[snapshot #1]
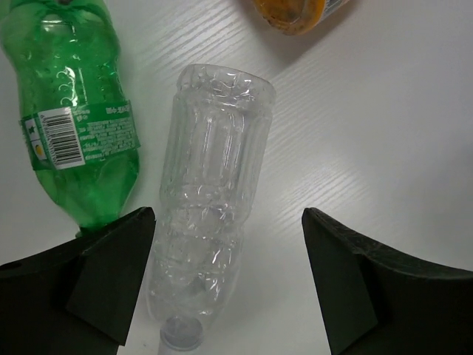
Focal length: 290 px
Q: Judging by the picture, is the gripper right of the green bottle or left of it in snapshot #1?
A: Right.
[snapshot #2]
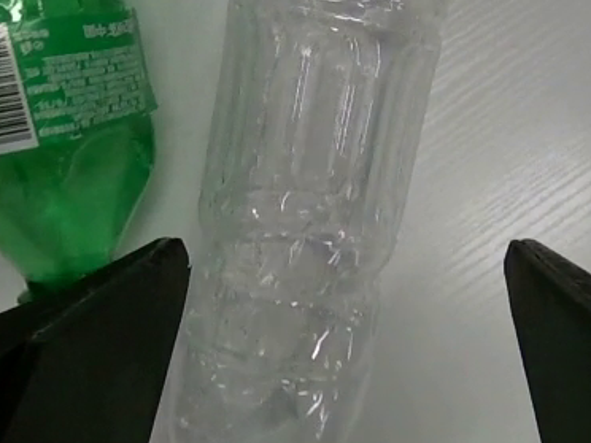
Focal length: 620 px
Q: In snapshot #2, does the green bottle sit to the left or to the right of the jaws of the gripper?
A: Left.
